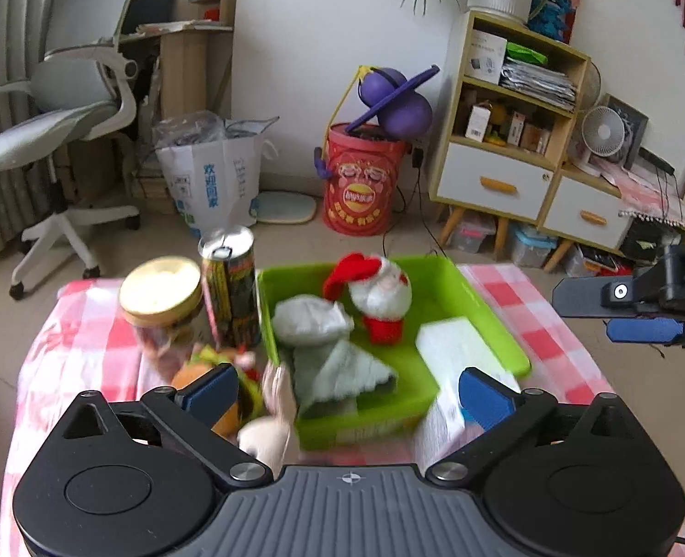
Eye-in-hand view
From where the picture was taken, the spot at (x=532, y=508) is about 0.042 m away.
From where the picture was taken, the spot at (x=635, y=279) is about 0.094 m away.
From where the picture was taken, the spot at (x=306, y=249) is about 1.106 m away.
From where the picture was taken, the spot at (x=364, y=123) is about 0.962 m away.
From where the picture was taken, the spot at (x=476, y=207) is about 1.029 m away.
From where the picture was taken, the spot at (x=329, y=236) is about 1.177 m away.
